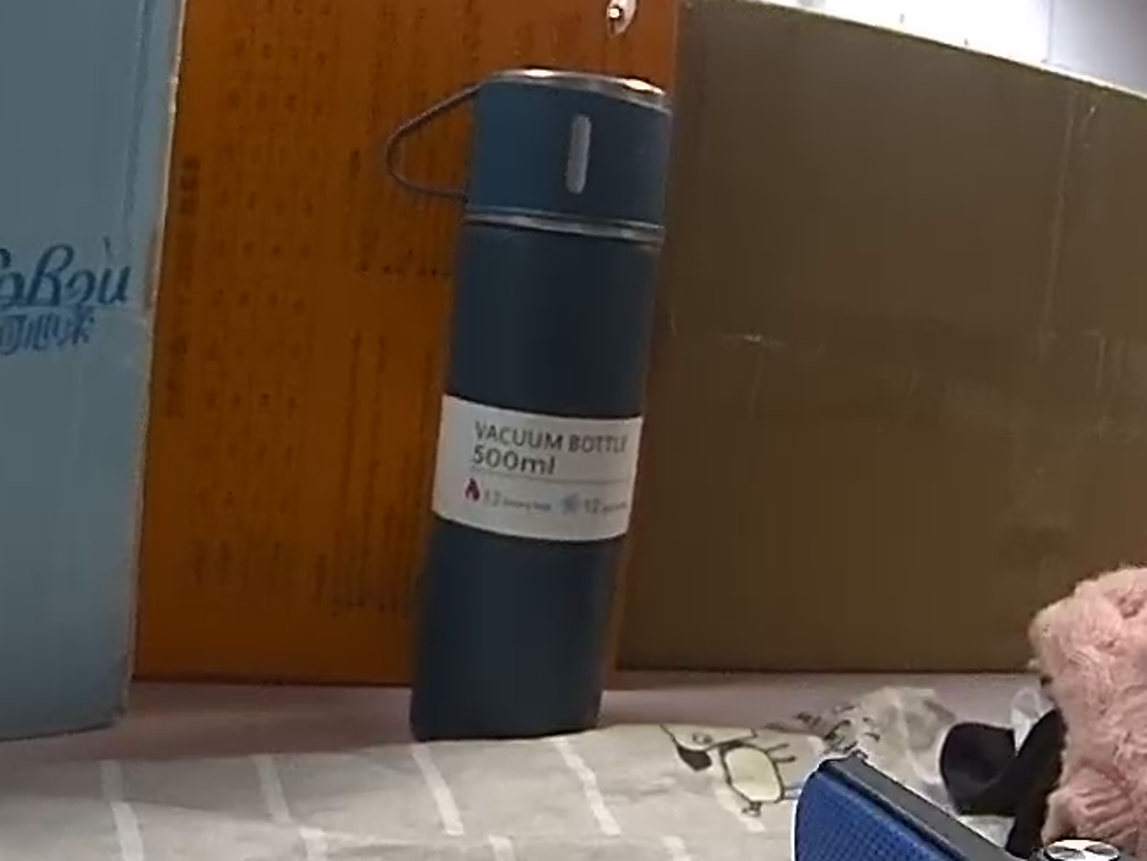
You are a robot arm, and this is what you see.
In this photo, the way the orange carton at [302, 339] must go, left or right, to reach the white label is right.
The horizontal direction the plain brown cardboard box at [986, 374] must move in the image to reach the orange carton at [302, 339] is left.
